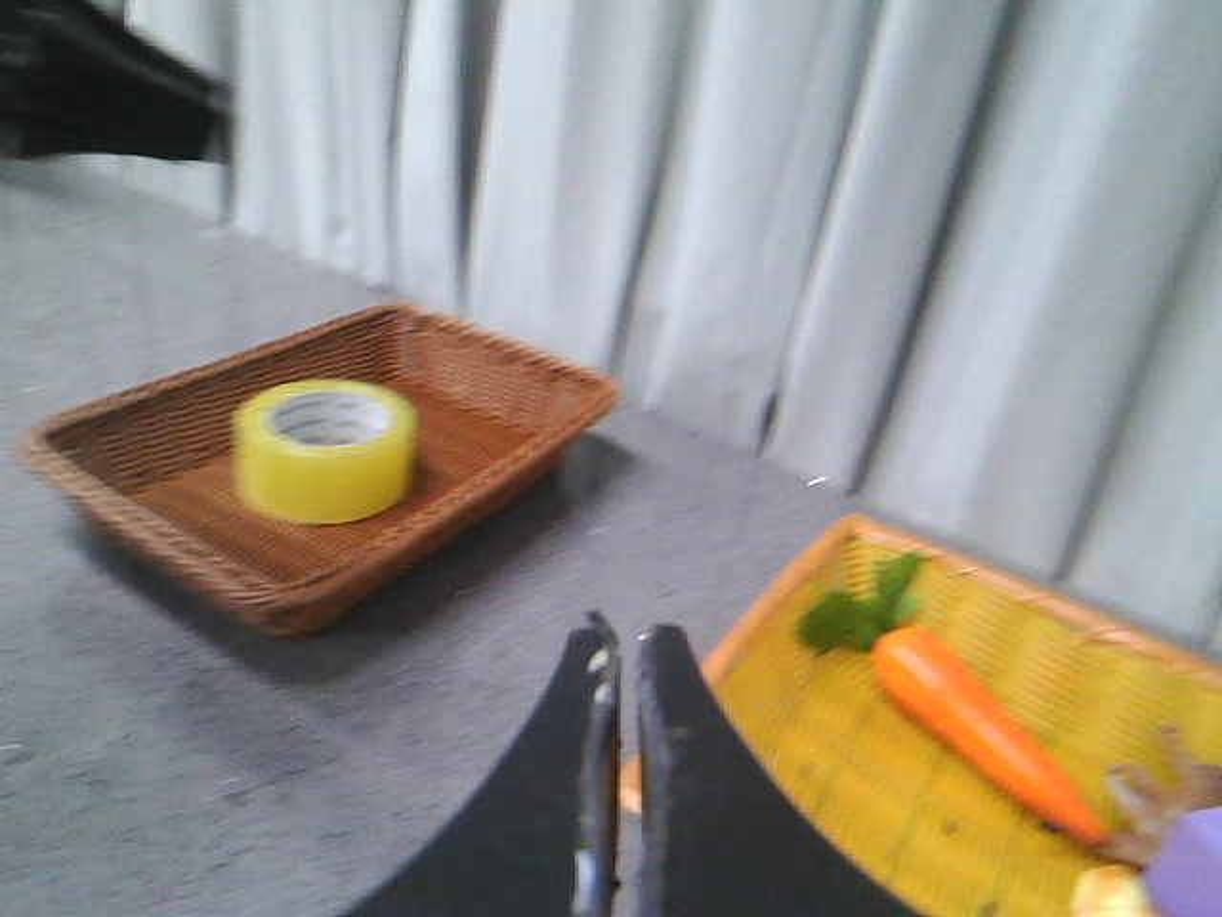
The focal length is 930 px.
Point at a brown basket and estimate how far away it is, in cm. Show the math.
Position in the image: (138, 457)
Edge pixels: (124, 542), (609, 378)
Size in the image = sqrt((609 - 124)^2 + (542 - 378)^2) = 512 px
Actual size: about 34.4 cm
Distance = focal length * actual size / size in the image = 930 * 34.4 / 512 = 62.5 cm
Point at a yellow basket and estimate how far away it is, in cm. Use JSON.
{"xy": [1093, 682], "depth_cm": 52.9}
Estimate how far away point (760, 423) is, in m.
0.766
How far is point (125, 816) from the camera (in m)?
0.419
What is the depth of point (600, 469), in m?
0.730
